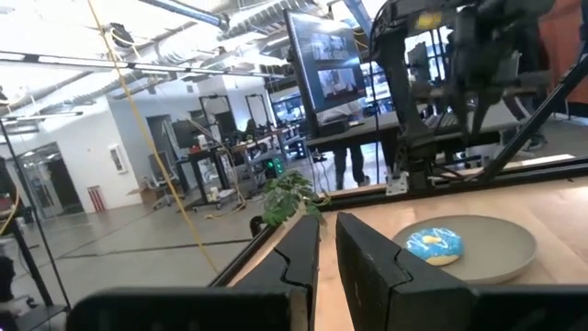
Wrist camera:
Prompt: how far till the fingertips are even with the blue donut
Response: 286 millimeters

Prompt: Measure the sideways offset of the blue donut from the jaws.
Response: right 198 millimeters

